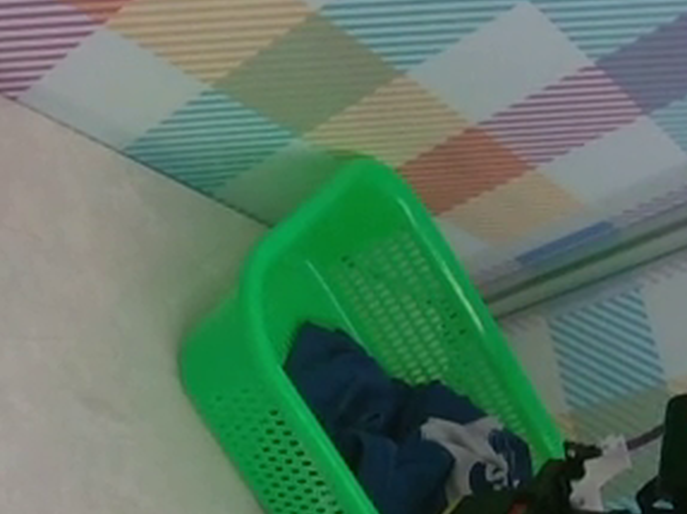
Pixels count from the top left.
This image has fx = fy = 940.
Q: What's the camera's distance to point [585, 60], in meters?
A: 0.644 meters
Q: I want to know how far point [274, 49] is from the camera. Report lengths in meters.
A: 0.582 meters
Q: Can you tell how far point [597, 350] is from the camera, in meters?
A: 0.881 meters
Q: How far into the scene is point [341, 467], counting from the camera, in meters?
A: 0.524 meters
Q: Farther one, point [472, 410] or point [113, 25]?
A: Point [472, 410]
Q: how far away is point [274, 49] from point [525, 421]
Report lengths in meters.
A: 0.384 meters
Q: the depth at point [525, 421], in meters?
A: 0.788 meters
